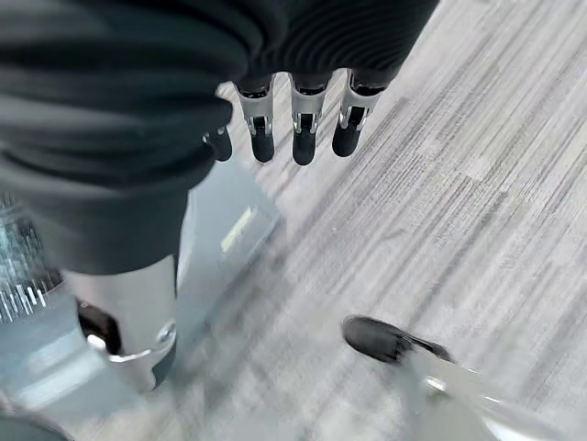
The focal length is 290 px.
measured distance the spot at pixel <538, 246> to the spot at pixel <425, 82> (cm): 44.4
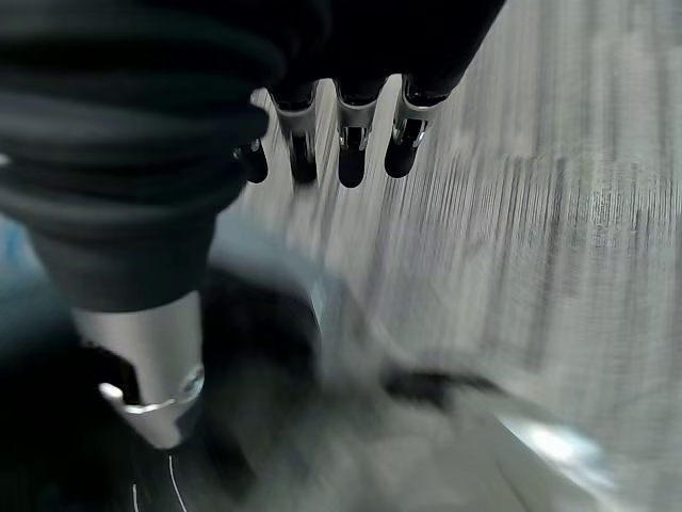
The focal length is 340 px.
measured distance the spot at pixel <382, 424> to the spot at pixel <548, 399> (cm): 28.0
